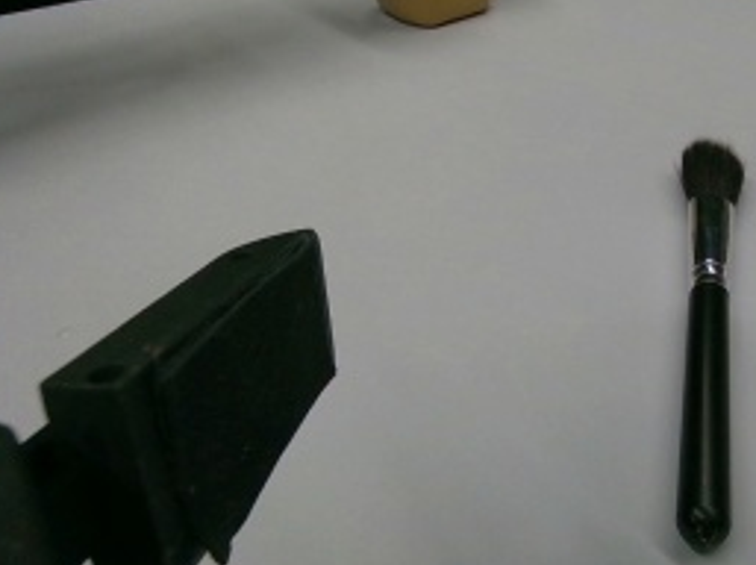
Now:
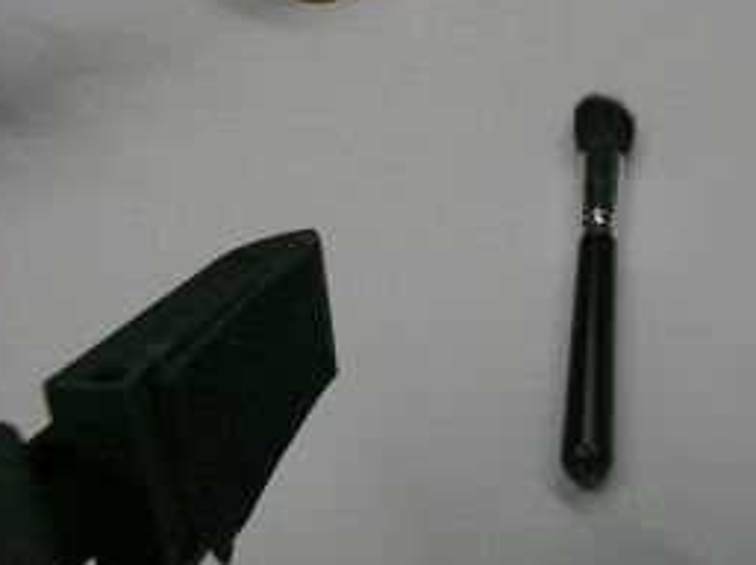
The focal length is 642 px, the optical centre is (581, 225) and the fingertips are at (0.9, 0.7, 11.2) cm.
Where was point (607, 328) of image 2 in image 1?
[722, 383]
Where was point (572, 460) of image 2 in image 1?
[689, 523]
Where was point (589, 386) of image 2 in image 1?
[706, 445]
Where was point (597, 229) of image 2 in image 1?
[709, 279]
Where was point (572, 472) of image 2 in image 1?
[688, 535]
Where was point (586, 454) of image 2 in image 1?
[704, 517]
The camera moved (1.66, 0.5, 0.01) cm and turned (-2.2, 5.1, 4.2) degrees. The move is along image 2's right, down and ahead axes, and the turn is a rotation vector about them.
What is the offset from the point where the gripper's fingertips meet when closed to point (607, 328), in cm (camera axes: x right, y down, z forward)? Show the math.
In image 1: (722, 383)
Lens distortion: small
Without the rotation = (722, 383) rotated by (2.2, -5.1, -4.2) degrees = (672, 346)
Shift in x = 672 − 607 = 65 px
Pixels from centre = 672 − 581 = 91 px
Depth = (focal length × move right − pixels from centre × move ahead) / shift = (642 × 1.66 − 91 × 0.01) / 65 = (1065.72 − 0.91) / 65 = 1064.81 / 65 = 16.4 cm
Right of the camera = (x − centre x) × depth / focal length = (607 − 581) × 16.4 / 642 = 0.7 cm
Down from the camera = (y − centre y) × depth / focal length = (328 − 225) × 16.4 / 642 = 2.6 cm
Offset = (right, down, depth) − fingertips = (0.7, 2.6, 16.4) − (0.9, 0.7, 11.2) = (-0.2, 1.9, 5.2) cm
Would the fingertips close on that exact spot? no
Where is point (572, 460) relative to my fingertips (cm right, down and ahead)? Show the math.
In image 1: (689, 523)
Lens distortion: small
Without the rotation = (689, 523) rotated by (2.2, -5.1, -4.2) degrees = (650, 484)
Shift in x = 650 − 572 = 78 px
Pixels from centre = 650 − 581 = 69 px
Depth = (focal length × move right − pixels from centre × move ahead) / shift = (642 × 1.66 − 69 × 0.01) / 78 = (1065.72 − 0.69) / 78 = 1065.03 / 78 = 13.7 cm
Right of the camera = (x − centre x) × depth / focal length = (572 − 581) × 13.7 / 642 = -0.2 cm
Down from the camera = (y − centre y) × depth / focal length = (460 − 225) × 13.7 / 642 = 5.0 cm
Offset = (right, down, depth) − fingertips = (-0.2, 5.0, 13.7) − (0.9, 0.7, 11.2) = (-1.1, 4.3, 2.5) cm
Would the fingertips close on that exact spot? no
